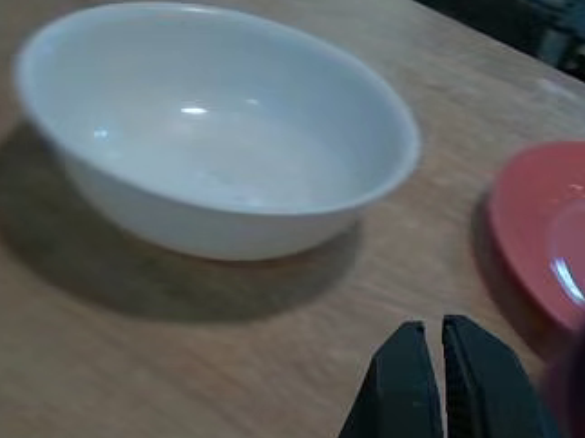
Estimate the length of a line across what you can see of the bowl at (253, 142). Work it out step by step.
Real size ≈ 14.1 cm
Opposite edges: (16, 83), (403, 180)
Size in the image = sqrt((403 - 16)^2 + (180 - 83)^2) = 399 px
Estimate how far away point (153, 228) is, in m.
0.244
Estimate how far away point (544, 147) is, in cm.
39.3
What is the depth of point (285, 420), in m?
0.237
